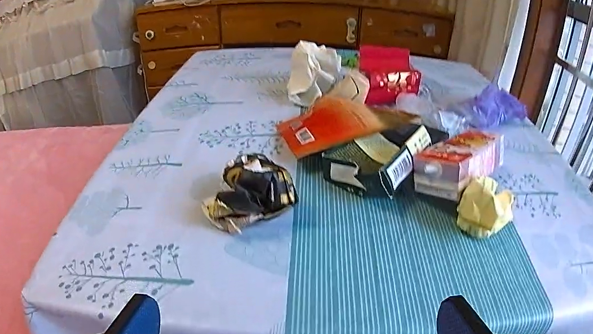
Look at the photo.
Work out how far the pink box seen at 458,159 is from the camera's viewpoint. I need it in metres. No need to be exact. 0.28 metres
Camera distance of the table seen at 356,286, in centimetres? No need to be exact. 25 centimetres
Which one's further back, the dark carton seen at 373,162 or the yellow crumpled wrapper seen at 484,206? the dark carton
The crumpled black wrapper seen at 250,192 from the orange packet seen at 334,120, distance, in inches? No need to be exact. 6 inches
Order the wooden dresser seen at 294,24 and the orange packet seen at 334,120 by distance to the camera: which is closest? the orange packet
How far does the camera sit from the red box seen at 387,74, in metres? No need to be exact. 0.47 metres
